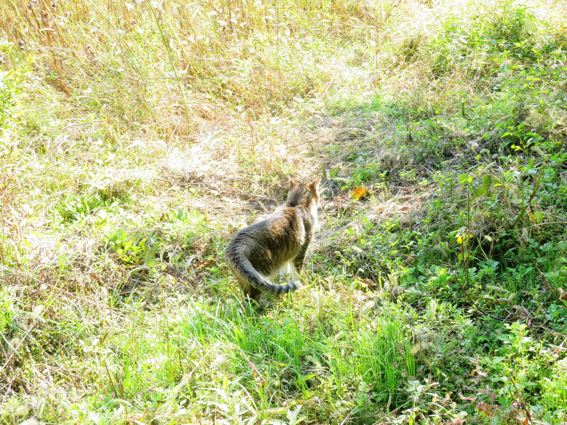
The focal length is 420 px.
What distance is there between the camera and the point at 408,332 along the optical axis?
2346 mm

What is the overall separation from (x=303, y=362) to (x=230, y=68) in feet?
16.2

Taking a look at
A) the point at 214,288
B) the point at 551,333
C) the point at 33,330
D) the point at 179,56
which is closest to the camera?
the point at 551,333

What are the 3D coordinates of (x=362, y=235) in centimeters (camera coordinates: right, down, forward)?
(66, 19, 355)

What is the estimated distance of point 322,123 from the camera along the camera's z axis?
5527mm

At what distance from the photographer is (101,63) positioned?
5602 mm

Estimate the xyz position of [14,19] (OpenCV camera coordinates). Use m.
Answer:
(-3.88, -2.79, 6.13)

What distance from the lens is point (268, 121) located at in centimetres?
551

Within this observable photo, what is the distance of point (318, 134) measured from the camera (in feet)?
17.5

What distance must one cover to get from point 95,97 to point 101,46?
75 centimetres

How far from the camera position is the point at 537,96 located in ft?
13.0

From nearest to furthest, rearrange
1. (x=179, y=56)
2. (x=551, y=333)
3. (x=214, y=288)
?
1. (x=551, y=333)
2. (x=214, y=288)
3. (x=179, y=56)

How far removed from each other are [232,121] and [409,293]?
135 inches

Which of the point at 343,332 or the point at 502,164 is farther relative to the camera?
the point at 502,164

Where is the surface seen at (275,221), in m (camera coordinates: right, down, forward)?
(-0.06, 0.07, 3.34)

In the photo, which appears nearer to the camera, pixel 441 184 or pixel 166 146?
pixel 441 184

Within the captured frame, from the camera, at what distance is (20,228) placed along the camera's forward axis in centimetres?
309

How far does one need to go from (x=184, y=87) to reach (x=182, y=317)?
13.2 ft

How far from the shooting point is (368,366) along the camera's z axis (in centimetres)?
225

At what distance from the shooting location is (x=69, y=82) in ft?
19.3

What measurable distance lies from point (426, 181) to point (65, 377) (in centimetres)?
317

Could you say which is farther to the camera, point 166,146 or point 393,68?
point 393,68

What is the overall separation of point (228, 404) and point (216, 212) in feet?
8.20
